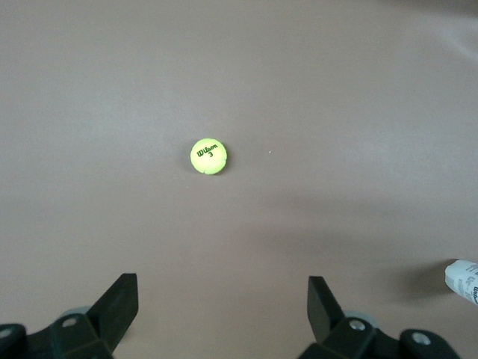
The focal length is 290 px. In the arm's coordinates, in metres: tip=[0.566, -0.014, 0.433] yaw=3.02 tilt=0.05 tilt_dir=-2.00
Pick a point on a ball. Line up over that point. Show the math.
Ball: pixel (208, 153)
Where the gripper would land: (233, 204)
Offset right in the image ~ -0.044 m
Offset up in the image ~ 0.101 m
Image right, in the arm's axes = (cos(yaw), sin(yaw)) = (cos(3.02), sin(3.02)) = (-0.993, 0.121)
Image up, in the arm's axes = (-sin(yaw), cos(yaw)) = (-0.121, -0.993)
Move = offset right * image right + offset up * image up = -0.044 * (-0.993, 0.121) + 0.101 * (-0.121, -0.993) = (0.031, -0.106) m
Goal = tip + move = (0.566, -0.014) + (0.031, -0.106) = (0.597, -0.120) m
Length of the move = sqrt(0.031**2 + (-0.106)**2) = 0.110 m
Lined up already (within 0.02 m)? 0.110 >= 0.02, so no
